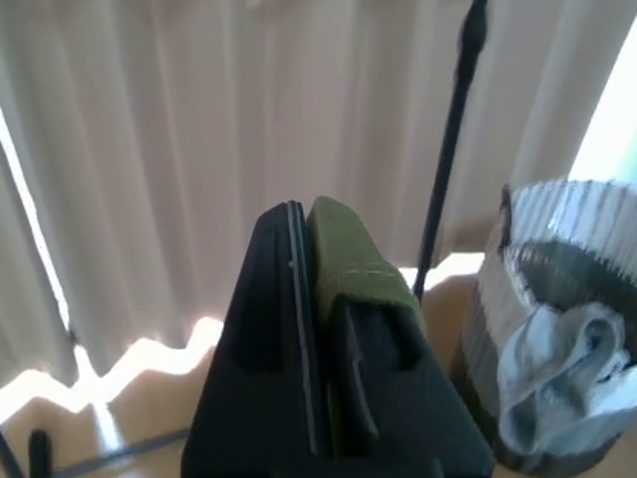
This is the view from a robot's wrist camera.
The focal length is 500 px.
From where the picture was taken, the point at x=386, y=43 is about 99 cm away.
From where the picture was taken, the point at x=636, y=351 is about 105 cm away.
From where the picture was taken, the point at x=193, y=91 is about 87 cm away.
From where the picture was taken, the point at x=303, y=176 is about 108 cm away.
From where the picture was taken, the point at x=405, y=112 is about 110 cm away.
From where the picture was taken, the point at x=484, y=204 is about 140 cm away.
